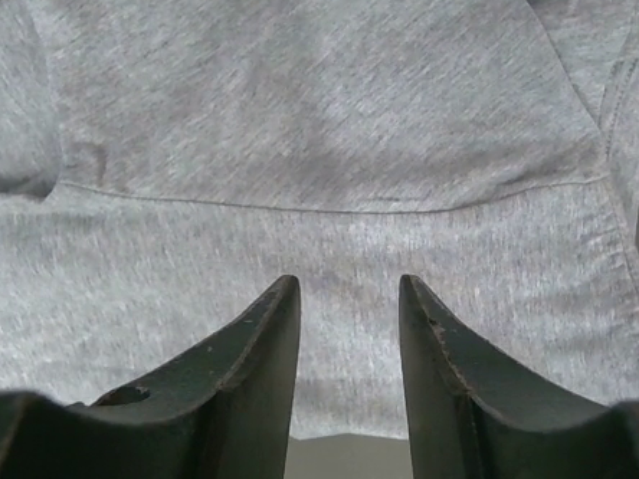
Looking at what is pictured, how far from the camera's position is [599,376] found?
0.250 metres

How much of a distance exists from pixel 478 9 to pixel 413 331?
5.66 inches

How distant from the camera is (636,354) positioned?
0.245m

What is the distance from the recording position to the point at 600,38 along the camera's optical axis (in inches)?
8.00

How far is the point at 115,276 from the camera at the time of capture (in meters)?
0.252

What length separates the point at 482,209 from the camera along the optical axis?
0.752ft

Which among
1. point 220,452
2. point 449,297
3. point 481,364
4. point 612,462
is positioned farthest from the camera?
point 449,297

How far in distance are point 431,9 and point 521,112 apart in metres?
0.054

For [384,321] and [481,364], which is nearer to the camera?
[481,364]

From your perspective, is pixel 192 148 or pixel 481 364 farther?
pixel 192 148

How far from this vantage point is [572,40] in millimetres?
204

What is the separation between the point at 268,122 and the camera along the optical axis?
8.84 inches

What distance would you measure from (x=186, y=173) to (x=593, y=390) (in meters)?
0.206

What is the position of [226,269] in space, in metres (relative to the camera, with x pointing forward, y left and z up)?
(0.247, 0.039, -0.013)

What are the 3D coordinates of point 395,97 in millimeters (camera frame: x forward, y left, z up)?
(217, -30, 56)

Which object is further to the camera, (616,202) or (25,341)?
(25,341)

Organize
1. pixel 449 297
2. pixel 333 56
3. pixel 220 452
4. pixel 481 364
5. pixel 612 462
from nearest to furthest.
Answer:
pixel 612 462 < pixel 220 452 < pixel 481 364 < pixel 333 56 < pixel 449 297

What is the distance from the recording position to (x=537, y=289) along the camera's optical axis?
239 millimetres

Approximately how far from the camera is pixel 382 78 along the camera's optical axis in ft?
0.705

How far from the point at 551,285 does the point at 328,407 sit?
115 millimetres

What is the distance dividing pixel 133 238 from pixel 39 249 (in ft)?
0.137

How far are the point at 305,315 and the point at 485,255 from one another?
8.2cm

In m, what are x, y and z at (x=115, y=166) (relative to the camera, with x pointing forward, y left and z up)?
(0.236, 0.083, 0.030)
